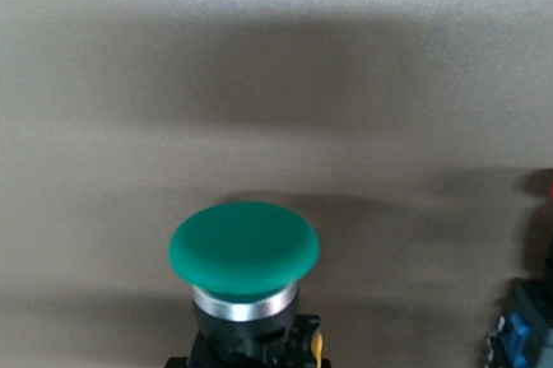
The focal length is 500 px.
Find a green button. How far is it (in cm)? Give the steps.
Position in the image: (245, 248)
Endpoints: (170, 249), (319, 249)
Span in the image = 319 − 170 = 149 px
True span ≈ 3.8 cm
Distance = focal length × true span ÷ span in the image = 500 × 3.8 ÷ 149 = 12.8 cm
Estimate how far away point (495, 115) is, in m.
0.146
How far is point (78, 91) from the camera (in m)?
0.155
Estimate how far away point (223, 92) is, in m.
0.151
